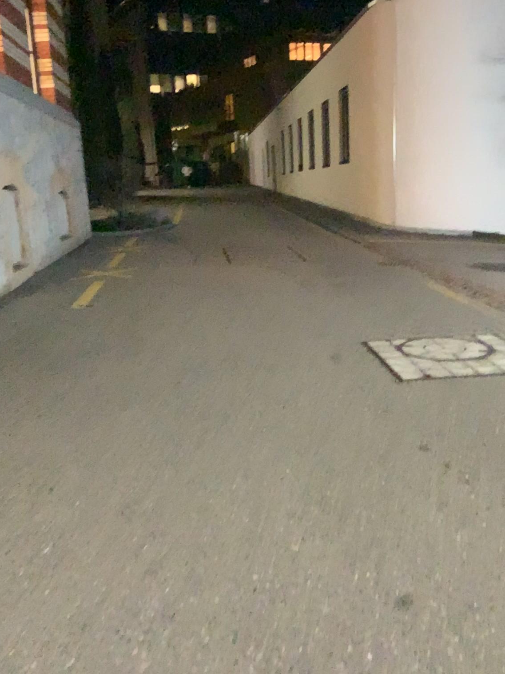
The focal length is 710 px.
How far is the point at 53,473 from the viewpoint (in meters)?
3.45

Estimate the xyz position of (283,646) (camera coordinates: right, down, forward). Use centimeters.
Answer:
(9, 94, 216)

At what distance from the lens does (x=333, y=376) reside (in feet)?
15.7

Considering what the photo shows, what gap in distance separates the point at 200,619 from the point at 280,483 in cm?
104

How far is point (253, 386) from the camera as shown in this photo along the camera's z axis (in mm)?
4659

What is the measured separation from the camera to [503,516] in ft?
9.48

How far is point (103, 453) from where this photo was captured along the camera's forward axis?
368 centimetres

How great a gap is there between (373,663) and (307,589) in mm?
390

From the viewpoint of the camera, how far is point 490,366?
4692mm

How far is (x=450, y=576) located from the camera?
2.49 metres

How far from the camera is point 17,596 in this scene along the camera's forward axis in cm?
246

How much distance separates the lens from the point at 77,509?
306cm

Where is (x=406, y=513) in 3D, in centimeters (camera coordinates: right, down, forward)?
(64, 73, 294)

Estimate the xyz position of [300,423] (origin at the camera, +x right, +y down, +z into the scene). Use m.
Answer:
(0.27, 0.49, 4.02)

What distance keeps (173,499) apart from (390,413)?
155cm

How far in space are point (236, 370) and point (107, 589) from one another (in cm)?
263

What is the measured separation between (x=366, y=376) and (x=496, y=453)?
4.51 feet
